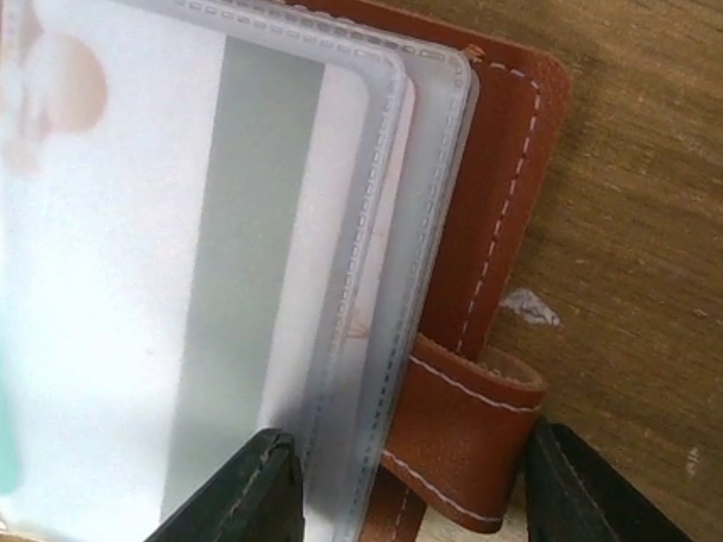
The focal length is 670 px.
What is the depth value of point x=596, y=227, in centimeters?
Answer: 8.9
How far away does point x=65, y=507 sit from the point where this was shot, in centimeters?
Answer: 10.9
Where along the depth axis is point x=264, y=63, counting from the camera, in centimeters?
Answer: 7.8
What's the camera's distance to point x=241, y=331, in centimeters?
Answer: 9.0
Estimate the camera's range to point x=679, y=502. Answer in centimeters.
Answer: 9.5
